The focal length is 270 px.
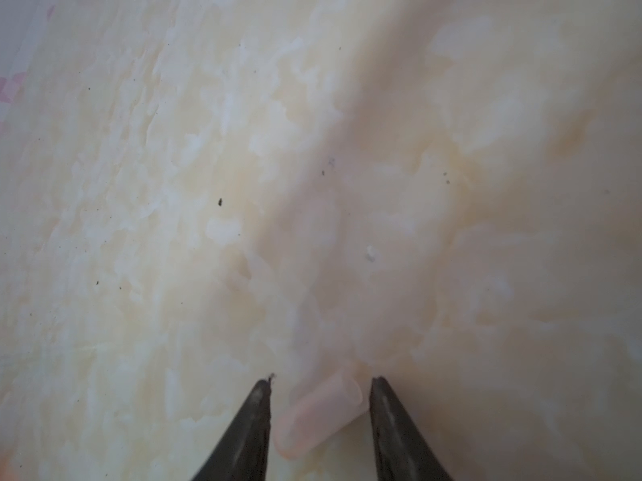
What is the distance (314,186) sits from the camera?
0.120 m

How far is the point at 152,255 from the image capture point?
16.8cm

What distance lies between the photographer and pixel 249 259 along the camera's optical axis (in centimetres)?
13.2

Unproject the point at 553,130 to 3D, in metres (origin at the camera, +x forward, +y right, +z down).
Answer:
(0.084, 0.072, -0.032)

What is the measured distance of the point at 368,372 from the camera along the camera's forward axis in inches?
3.94

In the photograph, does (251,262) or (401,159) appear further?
(251,262)

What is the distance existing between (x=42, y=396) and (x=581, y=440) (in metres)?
0.329

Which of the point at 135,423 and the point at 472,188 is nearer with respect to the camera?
the point at 472,188

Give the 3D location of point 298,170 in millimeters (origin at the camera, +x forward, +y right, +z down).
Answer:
(125, -10, -30)

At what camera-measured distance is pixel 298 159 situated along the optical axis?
4.97 inches

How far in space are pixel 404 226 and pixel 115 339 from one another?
0.193 m

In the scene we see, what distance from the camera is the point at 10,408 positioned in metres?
0.234

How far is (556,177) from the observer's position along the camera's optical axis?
82mm

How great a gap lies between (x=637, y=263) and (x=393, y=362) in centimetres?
7.3

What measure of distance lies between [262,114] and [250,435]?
0.130 meters

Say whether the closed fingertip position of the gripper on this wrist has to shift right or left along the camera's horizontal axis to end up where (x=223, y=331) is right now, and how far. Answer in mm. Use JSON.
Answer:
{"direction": "left", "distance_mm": 48}

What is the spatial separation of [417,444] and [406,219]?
2.55 inches

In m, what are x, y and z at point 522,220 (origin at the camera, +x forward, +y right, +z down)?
(0.085, 0.063, -0.006)

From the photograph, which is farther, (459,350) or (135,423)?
(135,423)

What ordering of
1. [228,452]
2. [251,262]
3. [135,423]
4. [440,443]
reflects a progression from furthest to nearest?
[135,423]
[251,262]
[440,443]
[228,452]

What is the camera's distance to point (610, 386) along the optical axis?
7.1 centimetres

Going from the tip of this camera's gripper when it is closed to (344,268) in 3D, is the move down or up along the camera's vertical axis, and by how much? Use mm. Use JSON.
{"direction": "up", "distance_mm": 40}

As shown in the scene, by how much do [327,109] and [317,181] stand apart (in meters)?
0.032

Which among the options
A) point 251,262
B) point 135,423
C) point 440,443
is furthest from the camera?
point 135,423

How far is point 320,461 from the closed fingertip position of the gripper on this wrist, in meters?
0.031

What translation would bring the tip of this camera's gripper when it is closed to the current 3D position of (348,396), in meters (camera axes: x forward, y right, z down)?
(0.007, 0.012, 0.004)

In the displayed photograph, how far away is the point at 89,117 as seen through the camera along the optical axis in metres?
0.231
